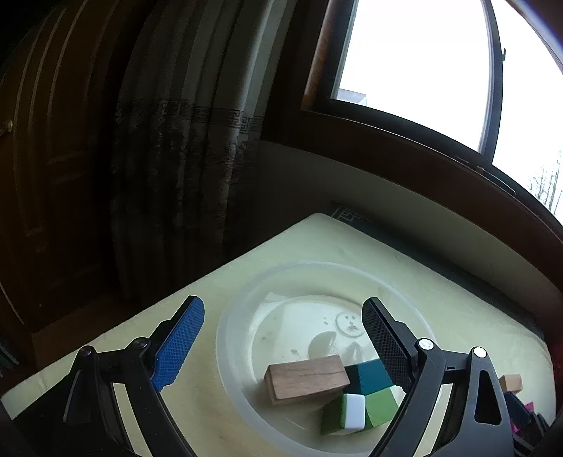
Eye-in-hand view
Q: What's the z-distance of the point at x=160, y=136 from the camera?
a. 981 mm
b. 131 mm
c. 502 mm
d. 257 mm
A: c. 502 mm
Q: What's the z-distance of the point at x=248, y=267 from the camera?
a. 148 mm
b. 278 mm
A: b. 278 mm
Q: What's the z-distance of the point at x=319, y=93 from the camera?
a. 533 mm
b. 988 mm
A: a. 533 mm
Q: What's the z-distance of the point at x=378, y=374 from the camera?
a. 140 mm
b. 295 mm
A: a. 140 mm
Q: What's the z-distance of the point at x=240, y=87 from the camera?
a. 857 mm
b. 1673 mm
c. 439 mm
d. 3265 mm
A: c. 439 mm
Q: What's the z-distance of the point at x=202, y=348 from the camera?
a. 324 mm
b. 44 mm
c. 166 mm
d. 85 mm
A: c. 166 mm
